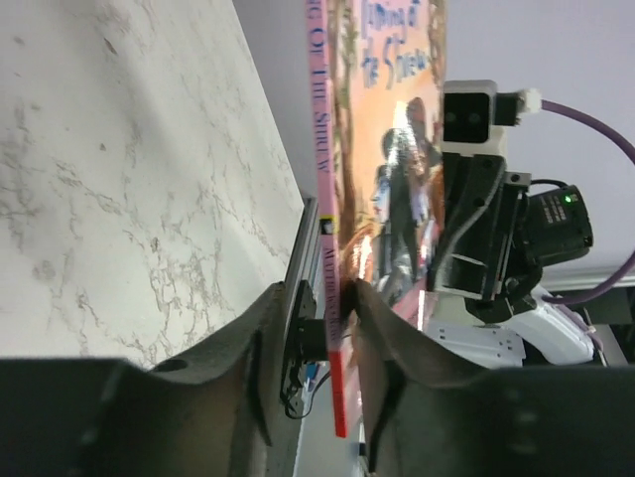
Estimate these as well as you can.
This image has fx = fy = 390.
Q: In this picture, the book located at (375, 52) is left of the gripper or right? Use a full sentence.
A: To grasp the book located at (375, 52), the jaws have to slide right.
Q: Along the gripper's forward direction, how far do the fingertips have left to the book located at (375, 52)? No need to be exact. Use a full sentence.
A: Counting only the direction the gripper points, the book located at (375, 52) is ahead of the jaw tips by 6 cm.
